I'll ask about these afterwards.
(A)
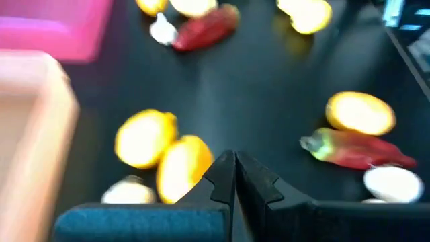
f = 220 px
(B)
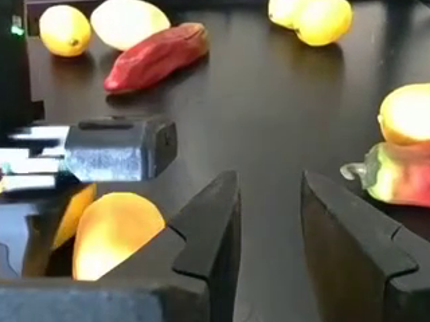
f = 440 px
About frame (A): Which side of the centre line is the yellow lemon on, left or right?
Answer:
right
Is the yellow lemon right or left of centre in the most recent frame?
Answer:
right
